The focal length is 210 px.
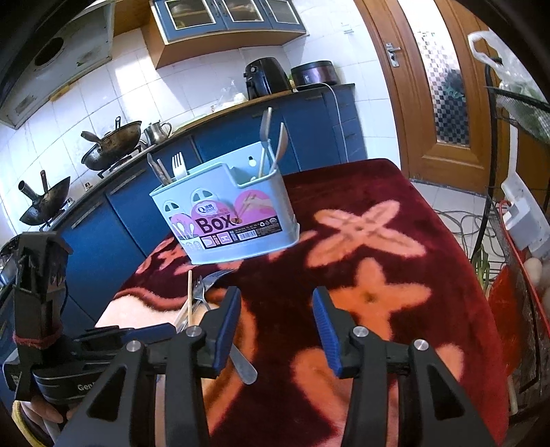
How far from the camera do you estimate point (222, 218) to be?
27.1cm

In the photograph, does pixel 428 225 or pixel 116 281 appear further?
pixel 116 281

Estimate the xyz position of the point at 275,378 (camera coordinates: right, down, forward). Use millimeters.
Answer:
(0, 113, 143)

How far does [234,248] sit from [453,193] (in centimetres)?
152.6

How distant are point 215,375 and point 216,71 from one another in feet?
5.209

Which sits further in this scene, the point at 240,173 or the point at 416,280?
the point at 240,173

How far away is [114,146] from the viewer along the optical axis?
0.604 meters

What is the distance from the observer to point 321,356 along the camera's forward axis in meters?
0.148

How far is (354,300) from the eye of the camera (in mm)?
178

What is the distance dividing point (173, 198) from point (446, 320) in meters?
0.343

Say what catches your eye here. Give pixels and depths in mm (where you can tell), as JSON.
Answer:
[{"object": "light blue utensil box", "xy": [229, 220], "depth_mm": 273}, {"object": "wooden door", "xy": [442, 85]}]

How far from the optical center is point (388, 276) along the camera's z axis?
18.4 cm

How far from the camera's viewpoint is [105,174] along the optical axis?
705 millimetres

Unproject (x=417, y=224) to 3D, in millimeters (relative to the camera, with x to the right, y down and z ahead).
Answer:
(185, -19, 231)

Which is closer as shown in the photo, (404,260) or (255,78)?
(404,260)

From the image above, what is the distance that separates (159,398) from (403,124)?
168.4cm

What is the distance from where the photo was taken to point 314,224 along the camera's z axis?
31.5 centimetres

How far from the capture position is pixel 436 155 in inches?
41.50
